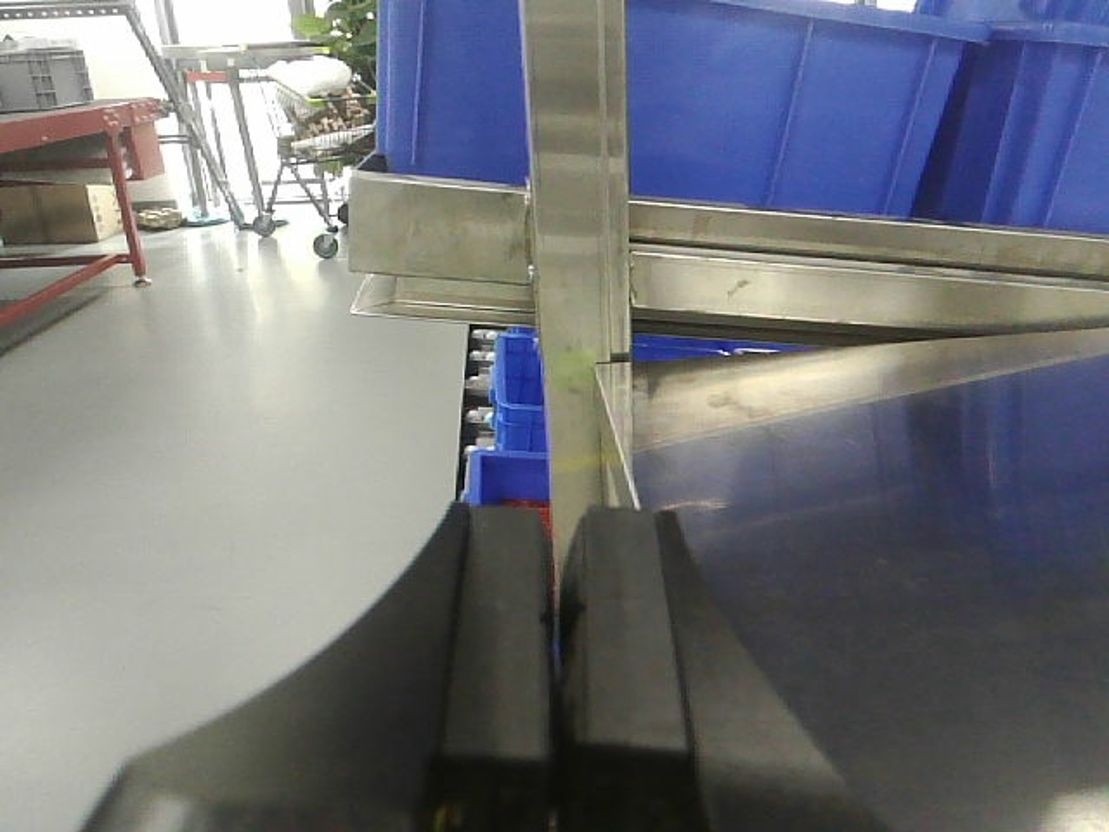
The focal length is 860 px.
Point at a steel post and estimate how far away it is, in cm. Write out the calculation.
Position in the image: (576, 260)
Edges: (535, 293), (628, 290)
Size in pixels = √((628 − 535)² + (293 − 290)²) = 93 px
Real size ≈ 6.1 cm
Depth = focal length × real size / size in pixels = 860 × 6.1 / 93 = 56.4 cm
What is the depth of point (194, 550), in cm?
171.6
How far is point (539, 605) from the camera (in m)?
0.094
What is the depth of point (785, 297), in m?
0.574
